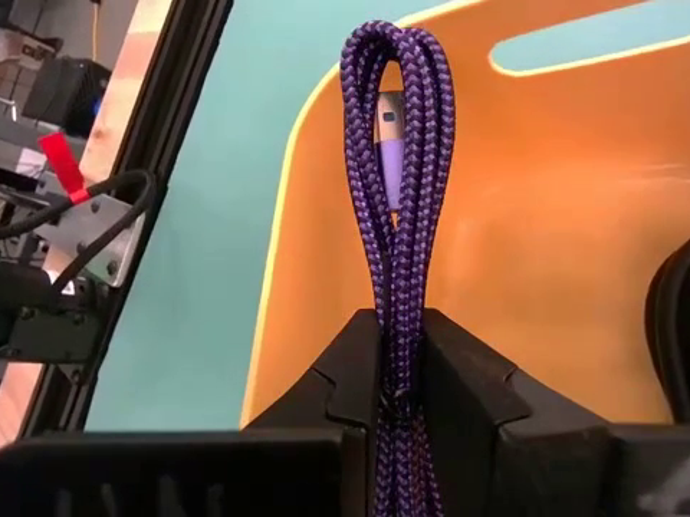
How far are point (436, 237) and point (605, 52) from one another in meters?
0.078

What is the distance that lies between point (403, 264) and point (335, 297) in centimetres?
4.8

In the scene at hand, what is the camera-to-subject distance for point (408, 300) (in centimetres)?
9.0

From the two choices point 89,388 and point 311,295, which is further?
point 89,388

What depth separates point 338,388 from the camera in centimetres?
6.8

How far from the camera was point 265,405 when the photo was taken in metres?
0.116

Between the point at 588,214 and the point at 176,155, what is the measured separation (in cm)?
22.6

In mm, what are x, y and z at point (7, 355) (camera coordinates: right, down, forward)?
(-181, 52, 254)

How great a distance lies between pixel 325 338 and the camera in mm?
131

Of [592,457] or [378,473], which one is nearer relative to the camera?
[592,457]

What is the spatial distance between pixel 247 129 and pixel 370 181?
0.162 m

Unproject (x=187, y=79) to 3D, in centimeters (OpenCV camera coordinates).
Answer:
(-9.3, -10.6, 27.7)

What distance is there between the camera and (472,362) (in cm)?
7.5

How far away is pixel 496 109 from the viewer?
132 millimetres

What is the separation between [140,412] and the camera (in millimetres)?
246

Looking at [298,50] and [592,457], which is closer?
[592,457]

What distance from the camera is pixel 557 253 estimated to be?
0.445 ft
